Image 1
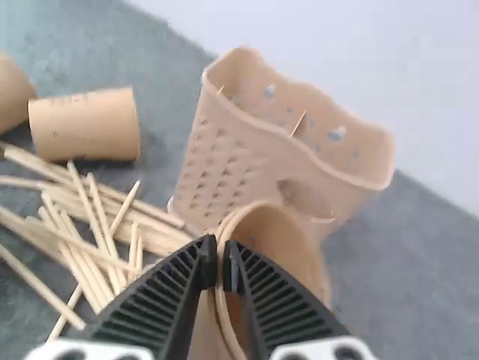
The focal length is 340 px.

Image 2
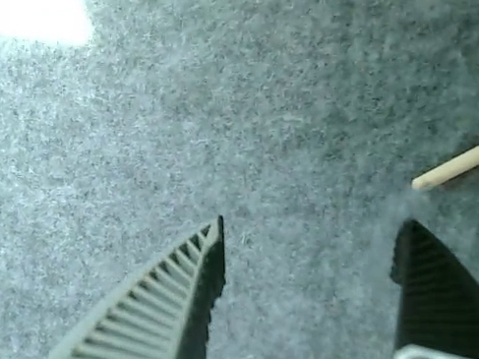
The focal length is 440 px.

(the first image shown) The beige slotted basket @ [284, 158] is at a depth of 23 centimetres.
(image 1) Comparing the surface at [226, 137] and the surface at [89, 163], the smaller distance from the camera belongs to the surface at [226, 137].
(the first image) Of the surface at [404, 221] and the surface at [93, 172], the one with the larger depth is the surface at [404, 221].
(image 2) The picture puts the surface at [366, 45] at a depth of 16 centimetres.
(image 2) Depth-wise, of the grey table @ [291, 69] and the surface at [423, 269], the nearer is the surface at [423, 269].
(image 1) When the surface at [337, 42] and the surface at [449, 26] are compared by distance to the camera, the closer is the surface at [449, 26].
